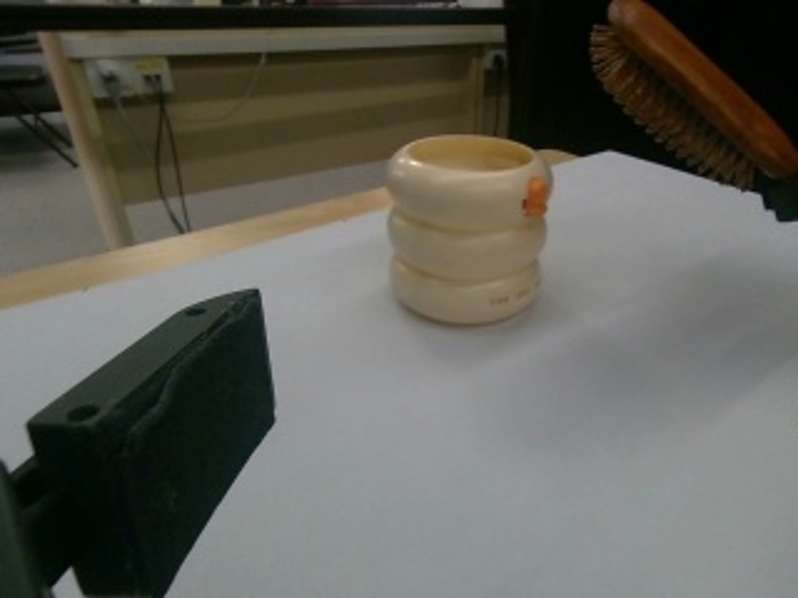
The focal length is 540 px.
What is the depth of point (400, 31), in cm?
160.6
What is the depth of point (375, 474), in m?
0.24
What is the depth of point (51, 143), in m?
2.75
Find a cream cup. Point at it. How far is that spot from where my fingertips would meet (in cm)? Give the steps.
Where the fingertips would meet: at (527, 309), depth: about 11.2 cm
Cream cup: at (470, 227), depth: about 30.9 cm
Forward = object depth - fingertip depth = 30.9 - 11.2 = 19.7 cm
Right of the fingertips: about -1.5 cm
Down from the fingertips: about -4.3 cm
Distance = sqrt(forward^2 + right^2 + down^2) = sqrt(19.7^2 + (-1.5)^2 + (-4.3)^2) = 20.2 cm
